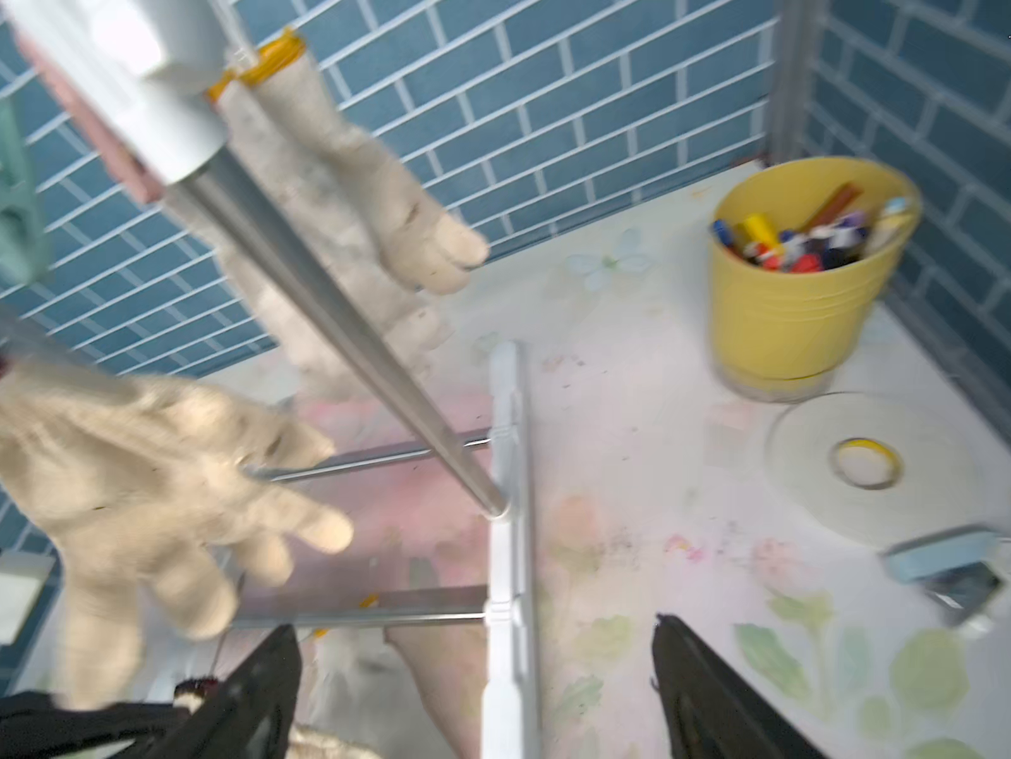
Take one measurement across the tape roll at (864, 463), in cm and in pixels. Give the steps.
Real span ≈ 11.6 cm
Edges: (850, 393), (894, 544)
Span in the image = √((894 - 850)² + (544 - 393)²) = 157 px
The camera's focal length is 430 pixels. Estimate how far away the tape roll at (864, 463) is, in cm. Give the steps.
Depth = focal length × real span / span in the image = 430 × 11.6 / 157 = 31.8 cm
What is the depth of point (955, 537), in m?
0.29
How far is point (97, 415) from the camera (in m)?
0.19
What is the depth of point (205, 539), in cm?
24.1
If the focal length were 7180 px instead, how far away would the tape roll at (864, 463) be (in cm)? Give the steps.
Depth = focal length × real span / span in the image = 7180 × 11.6 / 157 = 530.5 cm
